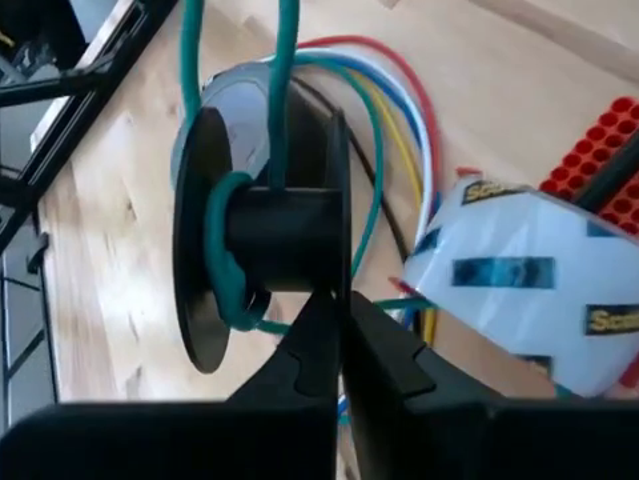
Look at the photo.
Which has the larger distance to the camera, the black spool at (273,220) or the spot at (474,203)?
The spot at (474,203).
How much extra depth does the spot at (173,126) have over the spot at (490,226) (centimetres)? Round it.
31 centimeters.
Quick one: the spot at (15,272) or the spot at (59,322), which is farther out from the camera?
The spot at (15,272).
How far back from the lens is the spot at (465,215) (centimetres)? Round it.
15 centimeters.
what depth is the spot at (36,372) at
Report lengths in centimetres. Round it.
197 centimeters.
Measure the black spool at (273,220) to the spot at (36,372), straight line. Report lengths in centimetres. Round it.
238 centimeters.
